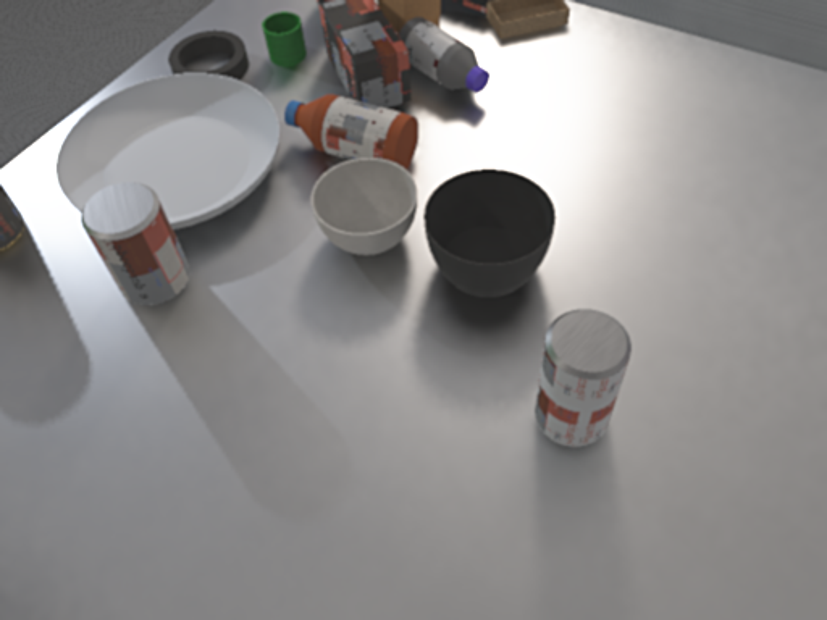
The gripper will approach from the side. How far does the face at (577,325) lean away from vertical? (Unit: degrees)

90

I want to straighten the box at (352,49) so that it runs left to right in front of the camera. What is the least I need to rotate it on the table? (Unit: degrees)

68

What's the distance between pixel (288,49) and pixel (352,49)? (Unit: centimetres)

13.0

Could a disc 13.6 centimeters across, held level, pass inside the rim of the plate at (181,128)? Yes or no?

yes

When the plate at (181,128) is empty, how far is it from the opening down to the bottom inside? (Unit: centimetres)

3.3

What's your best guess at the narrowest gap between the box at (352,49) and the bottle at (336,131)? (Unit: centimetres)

2.7

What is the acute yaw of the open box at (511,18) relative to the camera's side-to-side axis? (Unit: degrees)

16

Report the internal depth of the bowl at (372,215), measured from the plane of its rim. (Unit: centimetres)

5.6

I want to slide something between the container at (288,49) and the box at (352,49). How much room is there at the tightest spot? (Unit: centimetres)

2.7

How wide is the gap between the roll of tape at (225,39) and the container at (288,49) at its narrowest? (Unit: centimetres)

2.7

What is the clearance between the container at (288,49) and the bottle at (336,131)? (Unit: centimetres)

12.4

